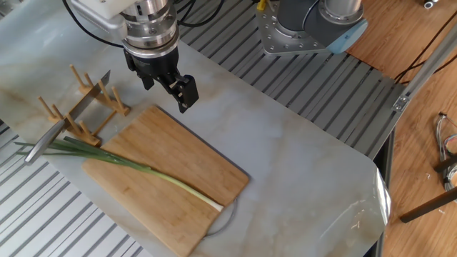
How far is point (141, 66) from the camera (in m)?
0.523
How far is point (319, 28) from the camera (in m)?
0.886
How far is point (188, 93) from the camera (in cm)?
56.0
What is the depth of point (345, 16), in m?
0.814
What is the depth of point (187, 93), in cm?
55.6
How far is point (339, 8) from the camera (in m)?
0.798
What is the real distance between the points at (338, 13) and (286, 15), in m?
0.185
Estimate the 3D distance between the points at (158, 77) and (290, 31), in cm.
57.5
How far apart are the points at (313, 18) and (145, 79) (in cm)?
51.1
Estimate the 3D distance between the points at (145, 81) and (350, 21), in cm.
53.1
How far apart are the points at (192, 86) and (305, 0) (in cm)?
51.4
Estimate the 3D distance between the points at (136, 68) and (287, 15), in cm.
52.7
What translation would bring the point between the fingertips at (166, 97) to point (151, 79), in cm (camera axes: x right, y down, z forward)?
-3.0, -3.5, 0.2
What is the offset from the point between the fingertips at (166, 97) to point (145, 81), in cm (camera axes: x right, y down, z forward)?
-3.9, -3.0, -1.3
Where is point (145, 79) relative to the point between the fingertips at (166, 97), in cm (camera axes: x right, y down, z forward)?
-3.8, -3.3, -1.5
